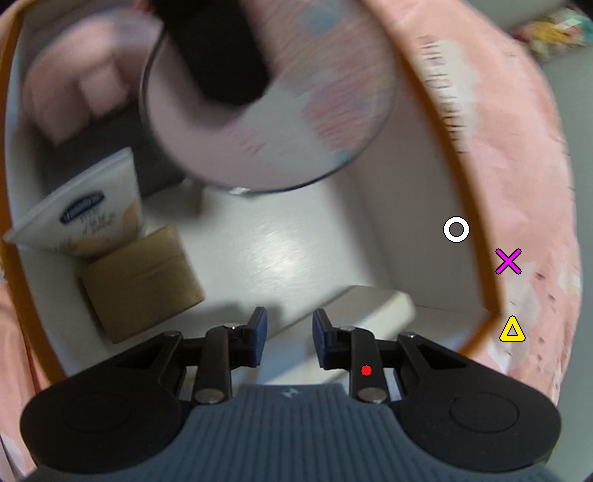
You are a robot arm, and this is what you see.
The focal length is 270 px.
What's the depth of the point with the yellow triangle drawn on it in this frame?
348 millimetres
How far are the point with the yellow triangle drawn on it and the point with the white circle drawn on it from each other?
355 millimetres
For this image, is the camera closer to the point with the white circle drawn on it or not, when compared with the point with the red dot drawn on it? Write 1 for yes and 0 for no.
0
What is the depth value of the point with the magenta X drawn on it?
320 millimetres
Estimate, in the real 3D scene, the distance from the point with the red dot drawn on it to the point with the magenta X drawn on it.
395 millimetres
